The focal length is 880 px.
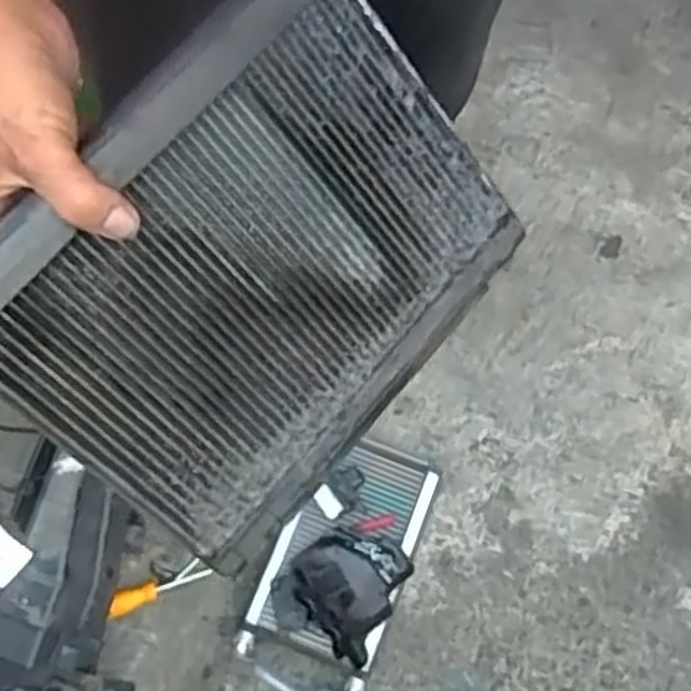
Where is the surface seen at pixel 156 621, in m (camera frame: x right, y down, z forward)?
(-0.218, 0.319, 1.018)

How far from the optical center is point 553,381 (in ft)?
3.72

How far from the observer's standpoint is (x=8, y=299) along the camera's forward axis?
0.41 meters

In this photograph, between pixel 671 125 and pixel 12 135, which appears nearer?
pixel 12 135

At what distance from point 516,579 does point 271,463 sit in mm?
644

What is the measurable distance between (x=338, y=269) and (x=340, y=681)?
66.2 centimetres

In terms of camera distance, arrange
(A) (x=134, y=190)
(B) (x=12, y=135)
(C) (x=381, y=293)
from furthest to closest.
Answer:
(C) (x=381, y=293) → (A) (x=134, y=190) → (B) (x=12, y=135)

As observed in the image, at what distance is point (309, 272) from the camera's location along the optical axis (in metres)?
0.50

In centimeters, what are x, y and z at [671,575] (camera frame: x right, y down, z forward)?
(39.7, 28.0, 106.4)

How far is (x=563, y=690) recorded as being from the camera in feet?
3.34

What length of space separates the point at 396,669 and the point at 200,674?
0.23m

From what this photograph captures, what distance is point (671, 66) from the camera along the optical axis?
127.8 cm

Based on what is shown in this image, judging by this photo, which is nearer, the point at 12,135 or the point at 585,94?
the point at 12,135

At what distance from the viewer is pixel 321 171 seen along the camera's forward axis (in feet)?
1.61

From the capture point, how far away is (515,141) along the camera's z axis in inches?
48.64

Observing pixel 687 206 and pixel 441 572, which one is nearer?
pixel 441 572

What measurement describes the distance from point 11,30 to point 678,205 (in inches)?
40.34

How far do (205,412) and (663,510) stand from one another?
789 mm

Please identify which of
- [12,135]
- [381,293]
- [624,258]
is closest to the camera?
[12,135]

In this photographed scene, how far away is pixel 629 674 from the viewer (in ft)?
3.36

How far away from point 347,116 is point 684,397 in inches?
31.56

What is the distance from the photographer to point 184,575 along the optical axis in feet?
3.42

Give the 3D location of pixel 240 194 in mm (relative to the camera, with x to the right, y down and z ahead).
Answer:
(-56, -80, 471)
